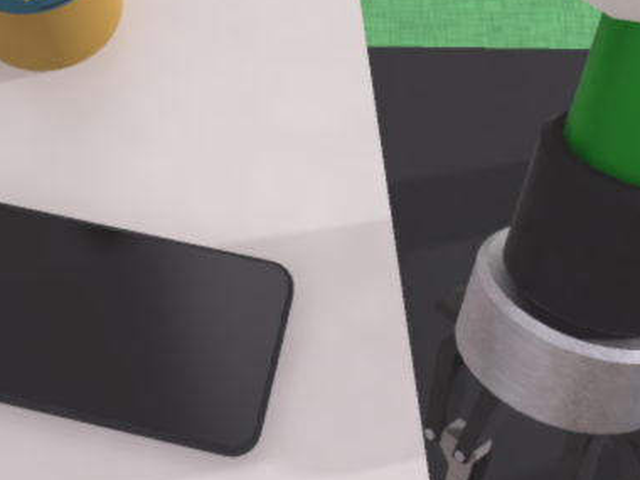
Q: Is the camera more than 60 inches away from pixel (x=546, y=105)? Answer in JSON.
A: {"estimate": false}
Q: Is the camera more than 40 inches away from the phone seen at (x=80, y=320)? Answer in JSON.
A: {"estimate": false}
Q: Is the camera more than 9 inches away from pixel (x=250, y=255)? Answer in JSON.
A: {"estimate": true}
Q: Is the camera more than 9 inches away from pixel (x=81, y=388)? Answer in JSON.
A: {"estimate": true}
